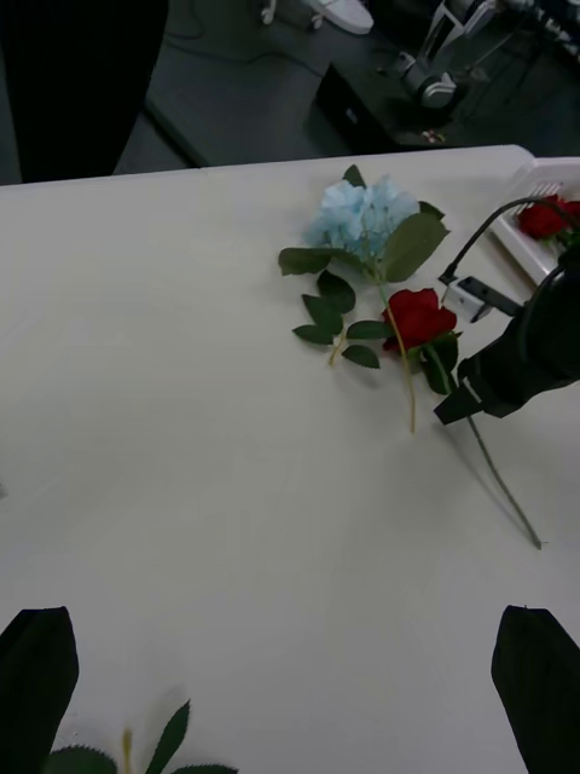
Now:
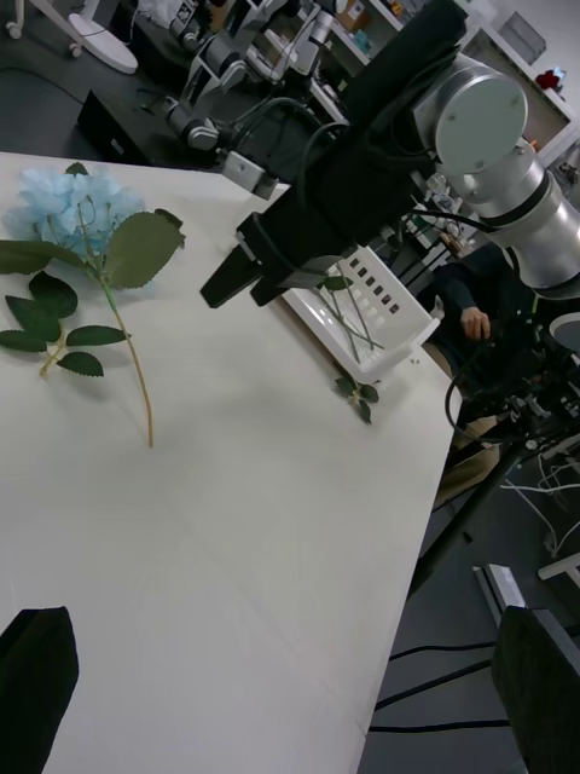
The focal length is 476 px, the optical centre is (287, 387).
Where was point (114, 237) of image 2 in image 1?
[389, 239]
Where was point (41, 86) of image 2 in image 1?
[287, 66]
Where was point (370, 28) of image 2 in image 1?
out of view
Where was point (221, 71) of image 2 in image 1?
[467, 17]
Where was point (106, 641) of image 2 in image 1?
[382, 595]
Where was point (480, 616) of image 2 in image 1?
out of view
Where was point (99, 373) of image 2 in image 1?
[375, 364]
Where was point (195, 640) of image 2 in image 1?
[450, 612]
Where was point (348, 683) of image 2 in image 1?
out of view
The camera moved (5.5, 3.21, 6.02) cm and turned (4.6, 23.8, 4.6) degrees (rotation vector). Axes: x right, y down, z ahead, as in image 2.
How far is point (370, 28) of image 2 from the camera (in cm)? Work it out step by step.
In image 1: out of view, so can't triangulate
Depth by eye ≈ 518.8 cm
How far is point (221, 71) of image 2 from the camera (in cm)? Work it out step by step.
In image 1: (467, 17)
Lens distortion: too large to triangulate
Depth by eye ≈ 213.1 cm
